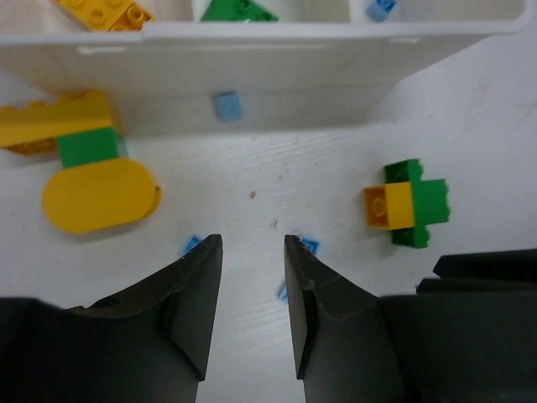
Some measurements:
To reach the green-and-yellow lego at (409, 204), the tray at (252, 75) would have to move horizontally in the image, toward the right.
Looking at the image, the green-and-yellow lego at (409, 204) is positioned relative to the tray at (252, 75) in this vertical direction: down.
